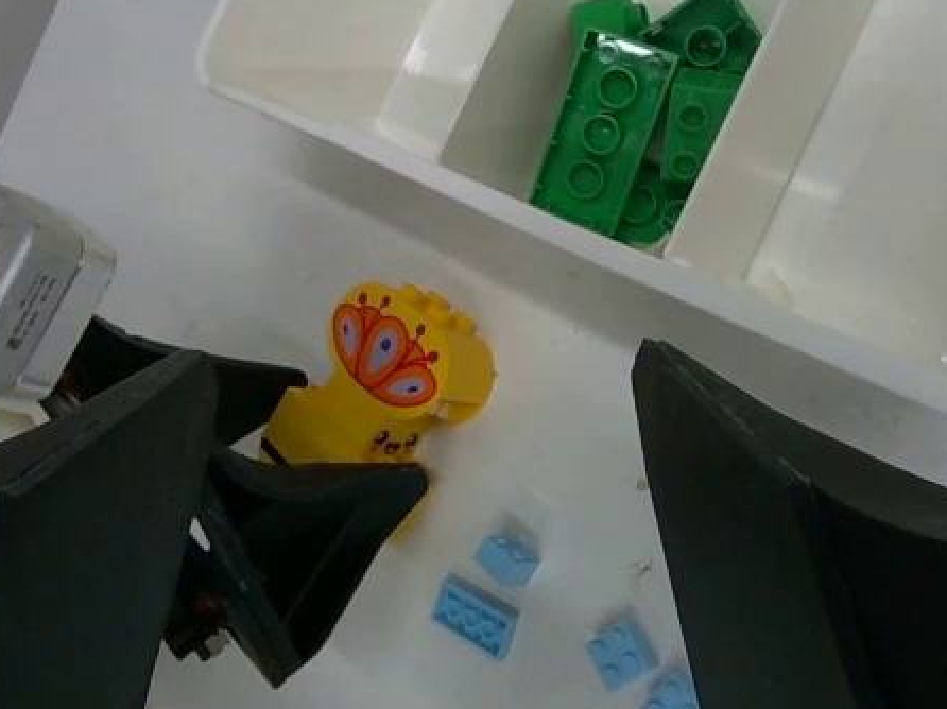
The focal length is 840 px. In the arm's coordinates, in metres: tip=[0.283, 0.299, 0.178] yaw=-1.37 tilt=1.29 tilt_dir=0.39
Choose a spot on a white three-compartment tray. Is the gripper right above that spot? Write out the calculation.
White three-compartment tray: at (907, 209)
Where the gripper would land: (702, 454)
Gap right in the picture ≈ 0.072 m
Gap up in the picture ≈ 0.065 m
Picture right, in the arm's axes = (cos(yaw), sin(yaw)) = (cos(-1.37), sin(-1.37)) = (0.199, -0.980)
Picture up, in the arm's axes = (-sin(yaw), cos(yaw)) = (0.980, 0.199)
Move = gap right · picture right + gap up · picture up = 0.072 · (0.199, -0.980) + 0.065 · (0.980, 0.199) = (0.078, -0.058) m
New position = tip + move = (0.283, 0.299) + (0.078, -0.058) = (0.361, 0.241) m
Distance to move = √(0.078² + (-0.058)²) = 0.097 m
Lined up (within 0.02 m)? 0.097 ≥ 0.02, so no
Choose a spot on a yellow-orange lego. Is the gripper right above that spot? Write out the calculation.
Yellow-orange lego: at (412, 357)
Where the gripper would land: (702, 454)
Gap right in the picture ≈ -0.091 m
Gap up in the picture ≈ 0.039 m
Picture right, in the arm's axes = (cos(yaw), sin(yaw)) = (cos(-1.37), sin(-1.37)) = (0.199, -0.980)
Picture up, in the arm's axes = (-sin(yaw), cos(yaw)) = (0.980, 0.199)
Move = gap right · picture right + gap up · picture up = -0.091 · (0.199, -0.980) + 0.039 · (0.980, 0.199) = (0.020, 0.097) m
New position = tip + move = (0.283, 0.299) + (0.020, 0.097) = (0.303, 0.396) m
Distance to move = √(0.020² + 0.097²) = 0.099 m
Lined up (within 0.02 m)? 0.099 ≥ 0.02, so no
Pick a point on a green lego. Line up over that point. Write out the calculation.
Green lego: at (621, 75)
Where the gripper would land: (702, 454)
Gap right in the picture ≈ 0.004 m
Gap up in the picture ≈ 0.114 m
Picture right, in the arm's axes = (cos(yaw), sin(yaw)) = (cos(-1.37), sin(-1.37)) = (0.199, -0.980)
Picture up, in the arm's axes = (-sin(yaw), cos(yaw)) = (0.980, 0.199)
Move = gap right · picture right + gap up · picture up = 0.004 · (0.199, -0.980) + 0.114 · (0.980, 0.199) = (0.113, 0.019) m
New position = tip + move = (0.283, 0.299) + (0.113, 0.019) = (0.396, 0.318) m
Distance to move = √(0.113² + 0.019²) = 0.115 m
Lined up already (within 0.02 m)? 0.115 ≥ 0.02, so no
